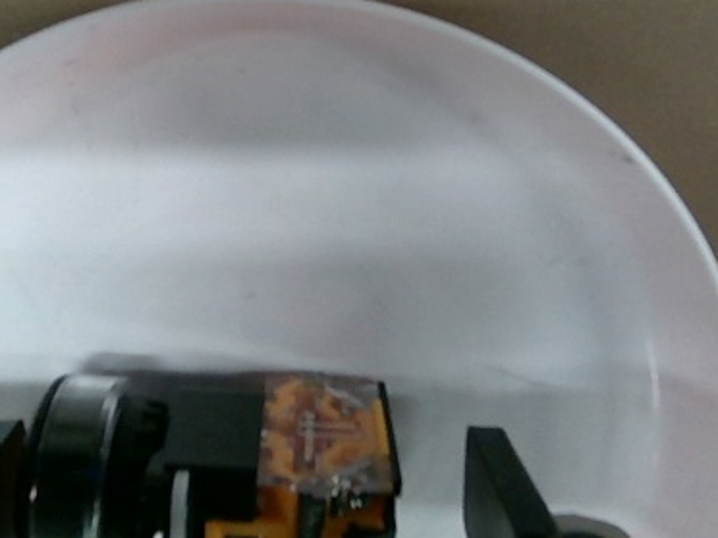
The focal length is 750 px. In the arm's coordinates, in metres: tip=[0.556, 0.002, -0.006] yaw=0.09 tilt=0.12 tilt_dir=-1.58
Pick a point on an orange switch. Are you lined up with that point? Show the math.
Orange switch: pixel (240, 486)
Spot straight below the gripper: (252, 444)
Gap right in the picture: about 0.000 m
Gap up in the picture: about 0.016 m, after correcting for the viewing angle (in raw pixels, the point is below the landing spot)
Picture right, in the arm's axes = (cos(yaw), sin(yaw)) = (cos(0.09), sin(0.09)) = (0.996, 0.090)
Picture up, in the arm's axes = (-sin(yaw), cos(yaw)) = (-0.090, 0.996)
Move = gap right * picture right + gap up * picture up = 0.000 * (0.996, 0.090) + 0.016 * (-0.090, 0.996) = (-0.001, 0.016) m
Target = tip + move = (0.556, 0.002) + (-0.001, 0.016) = (0.555, 0.018) m
Length of the move = sqrt((-0.001)^2 + 0.016^2) = 0.016 m
Lined up (within 0.02 m)? 0.016 < 0.02, so yes
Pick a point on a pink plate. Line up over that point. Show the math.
Pink plate: pixel (259, 188)
Spot straight below the gripper: (252, 444)
Gap right in the picture: about 0.002 m
Gap up in the picture: about 0.060 m
Picture right, in the arm's axes = (cos(yaw), sin(yaw)) = (cos(0.09), sin(0.09)) = (0.996, 0.090)
Picture up, in the arm's axes = (-sin(yaw), cos(yaw)) = (-0.090, 0.996)
Move = gap right * picture right + gap up * picture up = 0.002 * (0.996, 0.090) + 0.060 * (-0.090, 0.996) = (-0.003, 0.060) m
Target = tip + move = (0.556, 0.002) + (-0.003, 0.060) = (0.553, 0.062) m
Length of the move = sqrt((-0.003)^2 + 0.060^2) = 0.060 m
Lined up before moving (within 0.02 m)? 0.060 >= 0.02, so no
